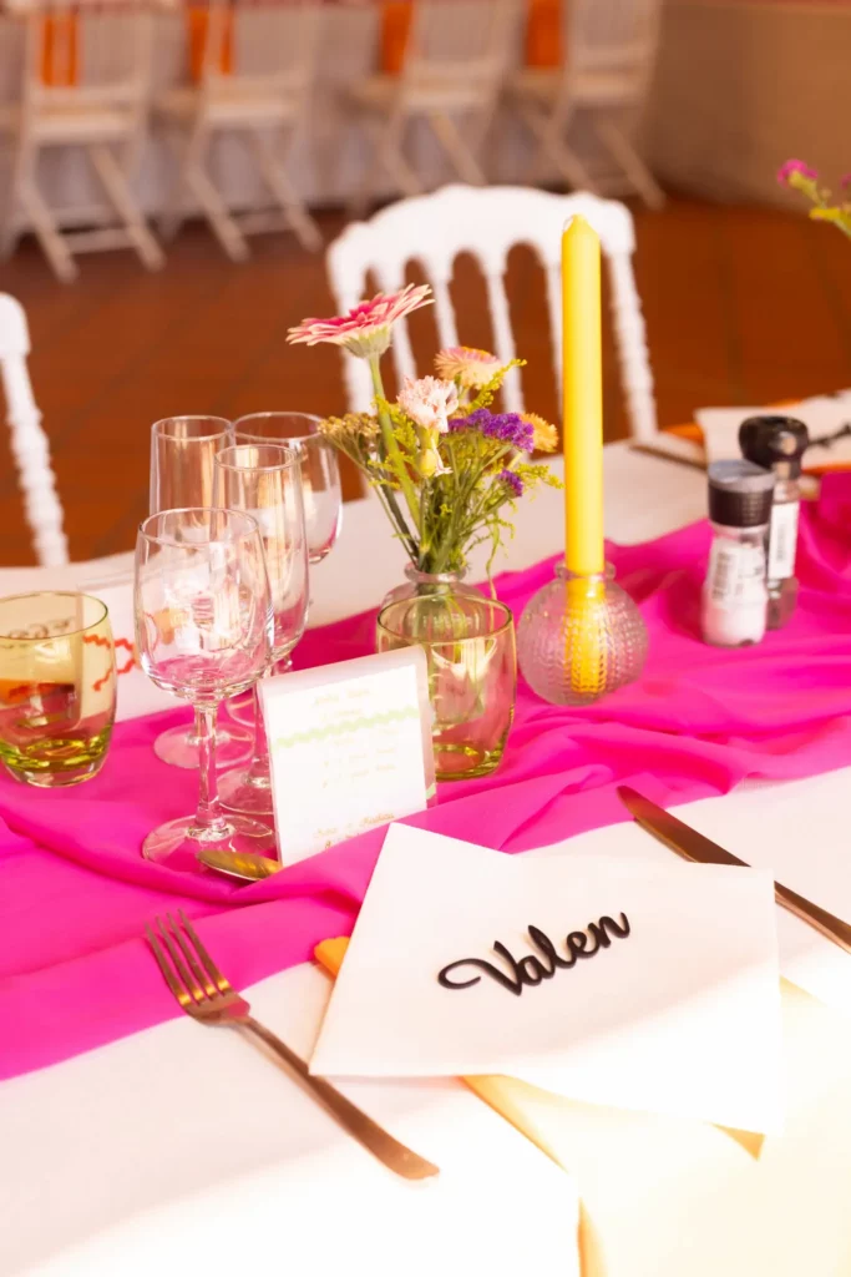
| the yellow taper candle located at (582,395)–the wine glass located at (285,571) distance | 181 mm |
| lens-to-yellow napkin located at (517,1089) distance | 878 mm |
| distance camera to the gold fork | 931 mm |
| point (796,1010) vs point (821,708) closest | Point (796,1010) |
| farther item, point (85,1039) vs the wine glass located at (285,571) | The wine glass located at (285,571) |
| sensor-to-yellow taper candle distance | 1115 mm |
